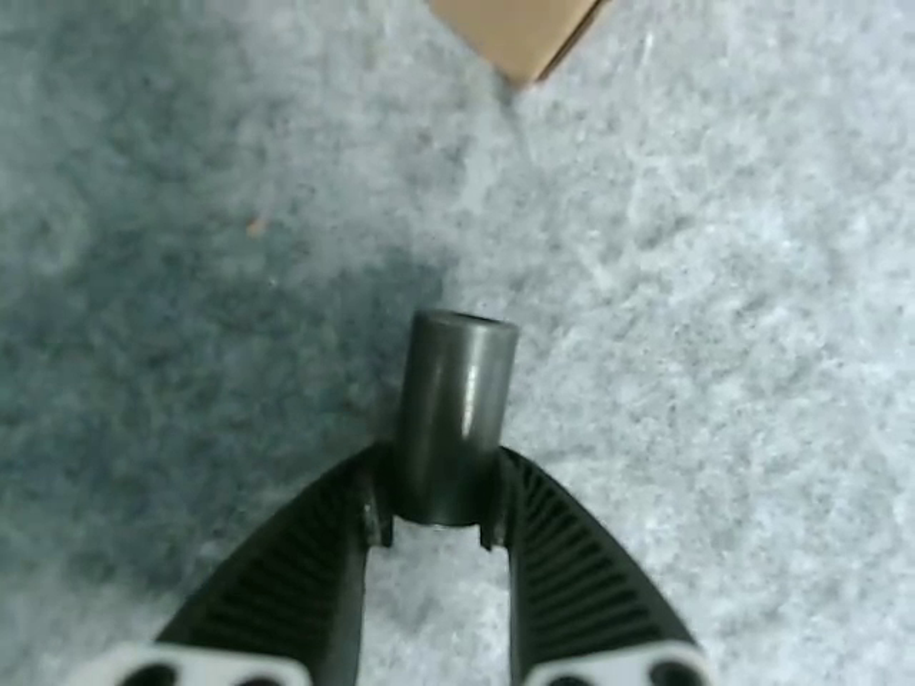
How long is the dark grey sleeve at its longest point in centimetres?
Answer:
About 3.7 centimeters.
Give me the width of the dark grey sleeve, please. Measure in centimetres.
Answer:
About 1.8 centimeters.
What's nearer the camera in this picture, the dark grey sleeve or the box?
Answer:
The dark grey sleeve.
